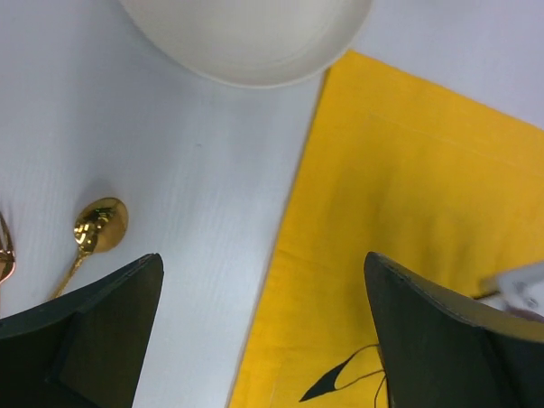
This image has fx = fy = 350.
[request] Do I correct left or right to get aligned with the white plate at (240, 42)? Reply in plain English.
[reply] In the photo, the white plate at (240, 42) is found to the left of the gripper.
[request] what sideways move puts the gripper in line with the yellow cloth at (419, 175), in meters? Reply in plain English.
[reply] To line the gripper up with the yellow cloth at (419, 175), it needs to move 0.15 meters right.
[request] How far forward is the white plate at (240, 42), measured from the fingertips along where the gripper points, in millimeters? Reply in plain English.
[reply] The fingertips would draw even with the white plate at (240, 42) after a forward move of 191 millimeters.
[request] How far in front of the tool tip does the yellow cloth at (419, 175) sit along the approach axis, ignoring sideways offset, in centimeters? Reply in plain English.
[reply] Looking down the gripper's axis, the fingertips are behind the yellow cloth at (419, 175) by 16 centimeters.
